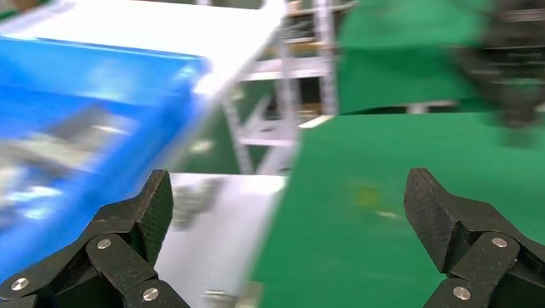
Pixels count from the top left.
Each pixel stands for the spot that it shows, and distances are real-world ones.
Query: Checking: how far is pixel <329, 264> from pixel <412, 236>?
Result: 13.2 cm
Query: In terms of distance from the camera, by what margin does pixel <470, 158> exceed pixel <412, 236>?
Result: 11.4 cm
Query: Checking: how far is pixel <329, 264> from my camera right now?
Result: 53.3 cm
